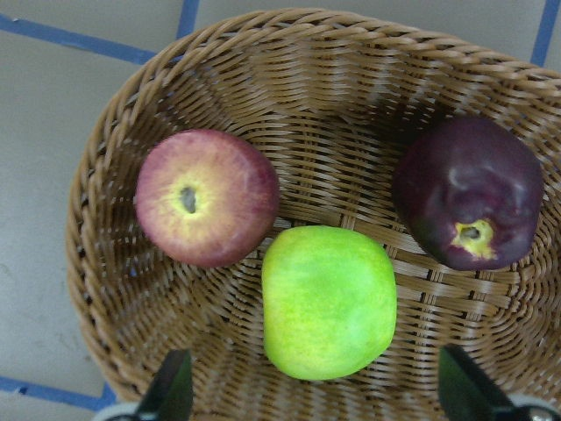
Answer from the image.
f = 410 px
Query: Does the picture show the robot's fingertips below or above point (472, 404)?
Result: above
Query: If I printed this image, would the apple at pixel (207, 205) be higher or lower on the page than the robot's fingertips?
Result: higher
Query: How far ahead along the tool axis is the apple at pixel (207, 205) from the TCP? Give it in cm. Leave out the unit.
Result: 3.9
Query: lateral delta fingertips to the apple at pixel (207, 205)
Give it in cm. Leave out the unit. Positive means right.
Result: -4.8
